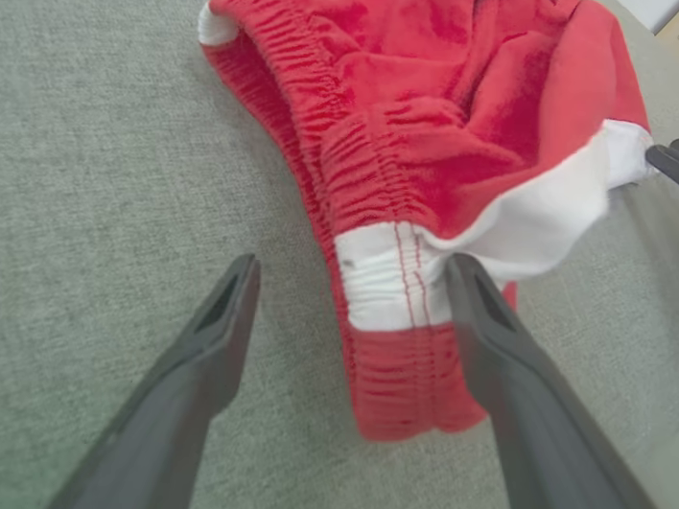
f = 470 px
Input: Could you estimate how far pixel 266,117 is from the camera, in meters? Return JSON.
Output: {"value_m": 0.152}
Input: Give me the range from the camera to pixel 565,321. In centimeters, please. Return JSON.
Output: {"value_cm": 18.8}
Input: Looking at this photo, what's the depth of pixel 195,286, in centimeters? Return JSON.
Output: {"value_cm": 12.5}
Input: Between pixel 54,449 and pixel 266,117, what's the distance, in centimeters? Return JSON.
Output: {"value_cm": 10.9}
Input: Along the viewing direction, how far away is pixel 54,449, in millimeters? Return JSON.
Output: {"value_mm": 95}
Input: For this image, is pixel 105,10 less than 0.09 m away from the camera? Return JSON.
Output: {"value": false}
